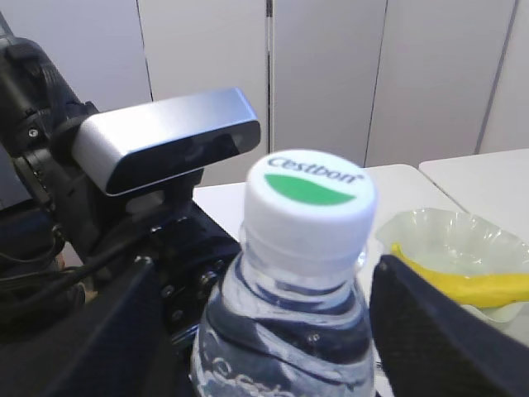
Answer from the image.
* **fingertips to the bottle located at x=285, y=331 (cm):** 1.9
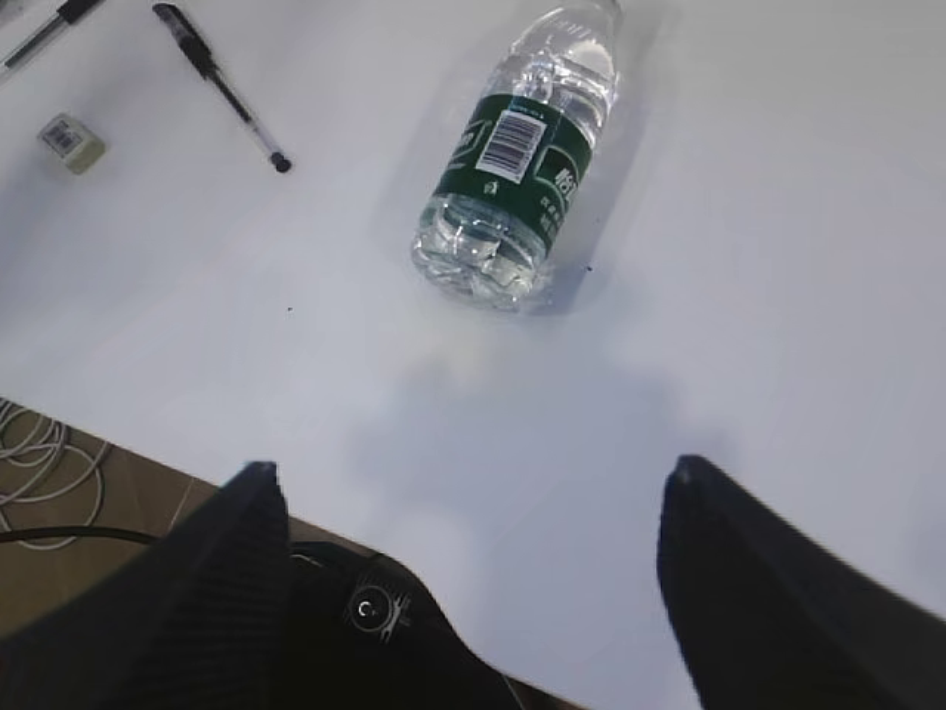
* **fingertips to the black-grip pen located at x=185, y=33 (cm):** 41.3
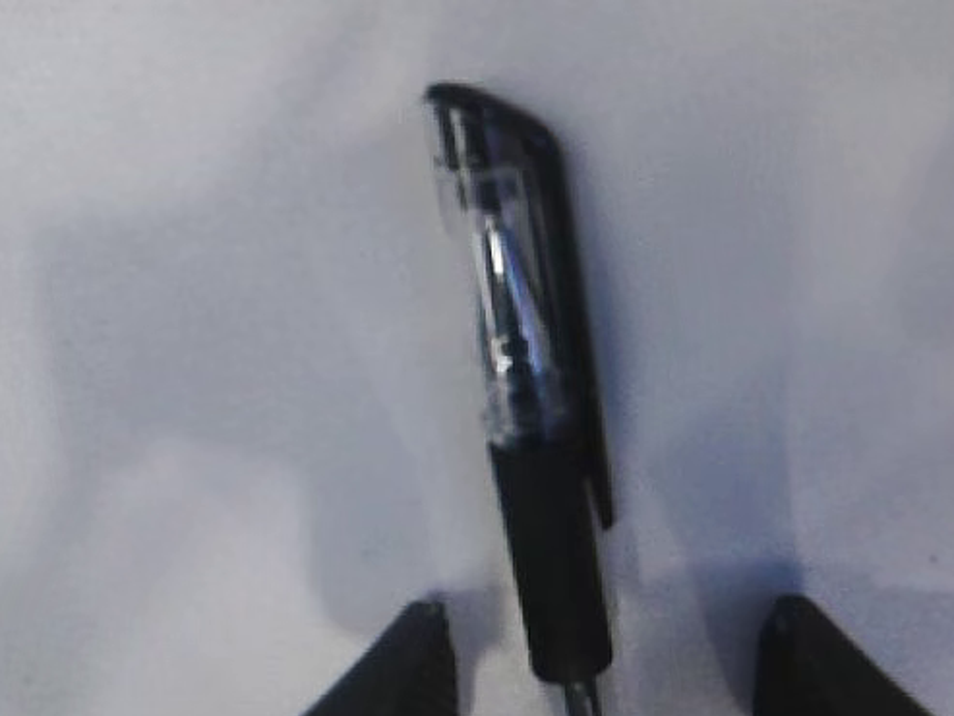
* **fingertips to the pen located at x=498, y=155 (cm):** 5.9
